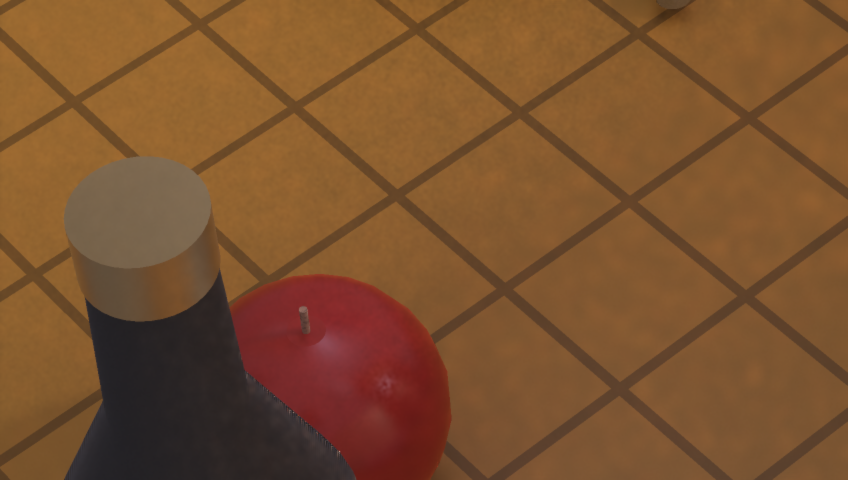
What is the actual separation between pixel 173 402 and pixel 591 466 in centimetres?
31.7

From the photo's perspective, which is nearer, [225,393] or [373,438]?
[225,393]

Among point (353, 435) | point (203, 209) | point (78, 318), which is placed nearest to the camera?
point (203, 209)

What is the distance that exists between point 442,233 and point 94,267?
399mm

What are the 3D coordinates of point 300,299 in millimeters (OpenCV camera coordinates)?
(-37, 18, 842)

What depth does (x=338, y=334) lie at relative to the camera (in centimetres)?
83.2

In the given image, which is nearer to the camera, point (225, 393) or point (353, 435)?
point (225, 393)

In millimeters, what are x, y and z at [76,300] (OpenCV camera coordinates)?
(-117, 20, 944)

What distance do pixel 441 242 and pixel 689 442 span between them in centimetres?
11.8

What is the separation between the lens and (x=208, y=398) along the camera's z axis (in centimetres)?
59.5

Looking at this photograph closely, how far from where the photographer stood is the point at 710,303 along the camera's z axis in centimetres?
92.7

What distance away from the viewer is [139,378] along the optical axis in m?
0.59

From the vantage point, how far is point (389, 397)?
0.83 meters

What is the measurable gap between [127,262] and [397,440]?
282 mm

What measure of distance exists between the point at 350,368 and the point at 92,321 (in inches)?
9.78

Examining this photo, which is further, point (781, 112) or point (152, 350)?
point (781, 112)

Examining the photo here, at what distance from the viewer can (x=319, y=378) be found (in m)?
0.82

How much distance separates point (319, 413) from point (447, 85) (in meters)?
0.21

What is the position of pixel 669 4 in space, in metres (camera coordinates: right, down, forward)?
(0.088, -0.085, 1.006)

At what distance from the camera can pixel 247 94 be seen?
3.283ft

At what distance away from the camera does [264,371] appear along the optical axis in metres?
0.83

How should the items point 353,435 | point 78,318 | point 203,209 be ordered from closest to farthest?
point 203,209 → point 353,435 → point 78,318

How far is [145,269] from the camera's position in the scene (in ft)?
1.83
